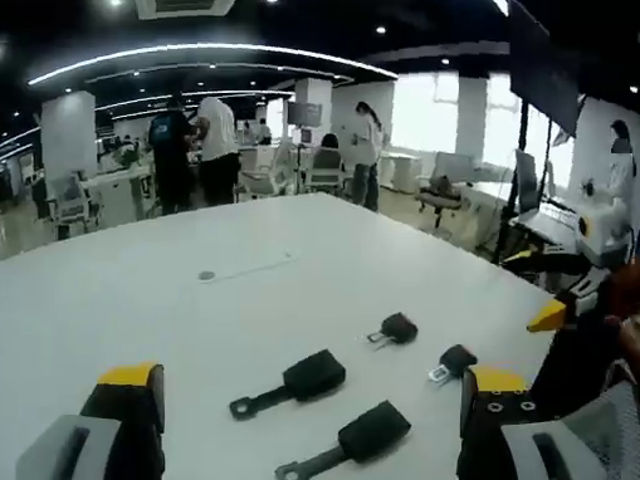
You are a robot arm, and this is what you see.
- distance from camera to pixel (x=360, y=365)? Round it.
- 0.34 metres
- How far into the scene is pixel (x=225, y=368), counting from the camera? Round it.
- 0.31 metres
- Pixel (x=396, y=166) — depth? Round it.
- 4.51 metres
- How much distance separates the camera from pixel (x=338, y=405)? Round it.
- 0.28 metres
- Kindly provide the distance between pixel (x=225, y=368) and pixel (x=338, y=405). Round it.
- 0.15 metres
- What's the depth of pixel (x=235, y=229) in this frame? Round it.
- 0.71 metres
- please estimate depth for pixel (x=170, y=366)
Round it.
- 0.29 metres
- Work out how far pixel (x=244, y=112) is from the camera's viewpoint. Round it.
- 4.93 metres
